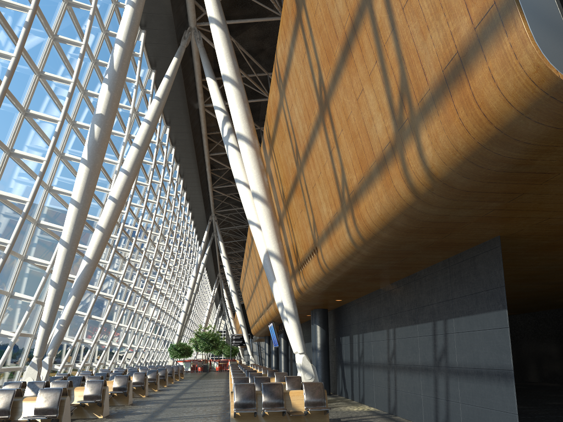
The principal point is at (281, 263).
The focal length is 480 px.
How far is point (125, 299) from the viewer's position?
28.2 m

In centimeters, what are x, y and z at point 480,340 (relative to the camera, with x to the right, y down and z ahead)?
(303, 117, 738)

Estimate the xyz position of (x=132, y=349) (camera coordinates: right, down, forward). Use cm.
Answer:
(-1041, 601, 3380)

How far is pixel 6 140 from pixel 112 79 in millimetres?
3187

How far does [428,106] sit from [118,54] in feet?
36.4

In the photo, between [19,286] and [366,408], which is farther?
[19,286]

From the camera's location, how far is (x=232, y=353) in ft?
179

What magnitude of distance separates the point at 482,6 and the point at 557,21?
0.56m

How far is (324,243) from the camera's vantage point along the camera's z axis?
9859 mm

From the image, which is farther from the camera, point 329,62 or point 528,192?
point 329,62

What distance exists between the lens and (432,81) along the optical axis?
14.7 feet

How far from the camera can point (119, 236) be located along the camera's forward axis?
2000 centimetres

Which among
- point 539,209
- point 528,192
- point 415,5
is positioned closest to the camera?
point 415,5

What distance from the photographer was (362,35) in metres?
5.73

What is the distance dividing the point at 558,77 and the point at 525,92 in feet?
0.93

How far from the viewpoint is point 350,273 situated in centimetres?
1001

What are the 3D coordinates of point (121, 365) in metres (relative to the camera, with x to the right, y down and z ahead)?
(-9.69, 6.16, 29.40)

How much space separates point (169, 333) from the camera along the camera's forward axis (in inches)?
2009

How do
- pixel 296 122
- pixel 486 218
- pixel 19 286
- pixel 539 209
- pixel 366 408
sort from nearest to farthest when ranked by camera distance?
pixel 539 209, pixel 486 218, pixel 296 122, pixel 366 408, pixel 19 286

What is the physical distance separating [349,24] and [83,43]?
9479mm

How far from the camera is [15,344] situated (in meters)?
15.4

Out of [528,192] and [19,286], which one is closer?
[528,192]

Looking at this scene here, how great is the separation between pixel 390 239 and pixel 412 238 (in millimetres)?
317
